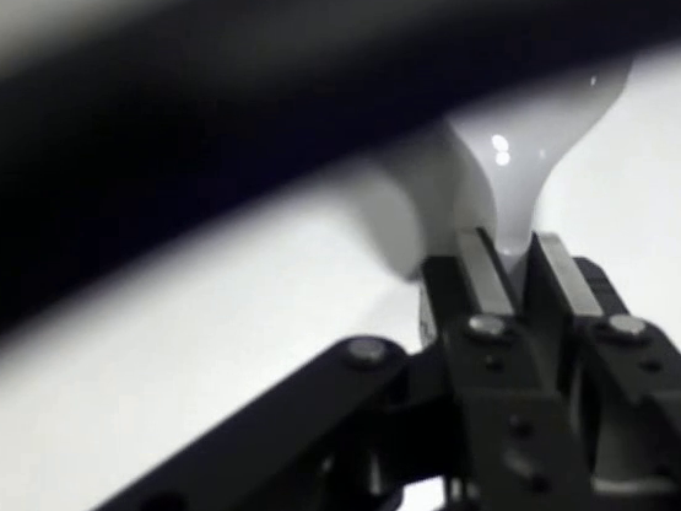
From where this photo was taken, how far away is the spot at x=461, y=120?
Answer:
about 0.160 meters
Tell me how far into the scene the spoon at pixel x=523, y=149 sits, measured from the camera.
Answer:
about 0.162 meters
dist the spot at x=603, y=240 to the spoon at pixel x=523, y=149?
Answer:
about 0.028 meters
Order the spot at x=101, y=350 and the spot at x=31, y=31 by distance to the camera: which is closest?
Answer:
the spot at x=31, y=31
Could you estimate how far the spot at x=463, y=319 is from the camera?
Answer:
about 0.130 meters
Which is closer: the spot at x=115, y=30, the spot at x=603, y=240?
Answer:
the spot at x=115, y=30
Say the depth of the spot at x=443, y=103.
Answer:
about 0.158 meters
